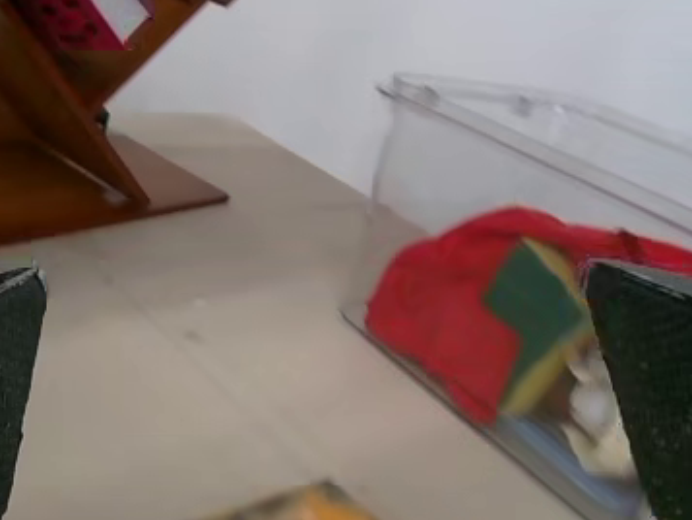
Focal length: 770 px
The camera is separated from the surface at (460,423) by 47.2 centimetres.
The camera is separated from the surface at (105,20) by 43.8 centimetres.
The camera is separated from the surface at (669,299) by 8.7 centimetres.
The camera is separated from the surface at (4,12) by 45.9 centimetres.
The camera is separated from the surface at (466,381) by 47.0 centimetres.
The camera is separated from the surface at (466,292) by 46.6 centimetres.
